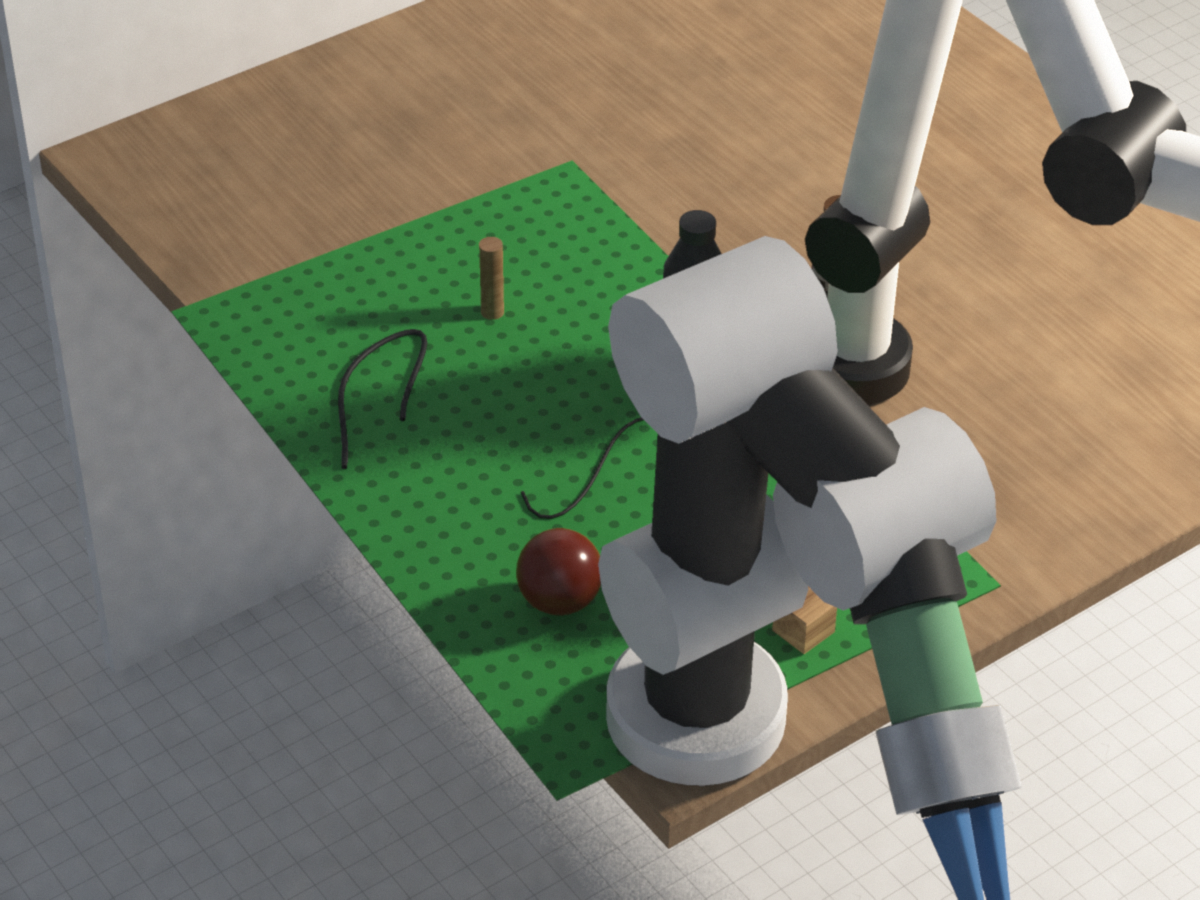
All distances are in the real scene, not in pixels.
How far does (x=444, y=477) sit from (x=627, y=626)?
1.096 ft

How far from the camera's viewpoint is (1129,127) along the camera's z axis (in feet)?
6.165

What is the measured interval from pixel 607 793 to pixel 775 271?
49.57 inches

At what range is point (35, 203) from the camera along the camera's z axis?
101.94 inches

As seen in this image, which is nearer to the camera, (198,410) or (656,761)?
(656,761)

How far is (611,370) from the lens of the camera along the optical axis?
233.6 cm

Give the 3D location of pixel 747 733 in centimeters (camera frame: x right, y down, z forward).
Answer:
(10.7, 20.5, 200.1)

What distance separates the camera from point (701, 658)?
1953 mm

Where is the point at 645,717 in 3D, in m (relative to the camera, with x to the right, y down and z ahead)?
(0.033, 0.194, 2.011)

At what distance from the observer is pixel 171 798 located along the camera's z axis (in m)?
2.912

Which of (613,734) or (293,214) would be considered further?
(293,214)

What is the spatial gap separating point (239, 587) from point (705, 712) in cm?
118.9

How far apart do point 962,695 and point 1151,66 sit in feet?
7.418

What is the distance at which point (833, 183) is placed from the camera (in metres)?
2.528

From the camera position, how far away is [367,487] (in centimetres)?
223.1

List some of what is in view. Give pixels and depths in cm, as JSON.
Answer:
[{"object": "cube", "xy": [807, 623], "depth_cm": 208.2}, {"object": "ball", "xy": [559, 571], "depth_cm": 208.5}]

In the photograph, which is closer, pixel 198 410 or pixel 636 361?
pixel 636 361

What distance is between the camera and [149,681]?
3.030 metres
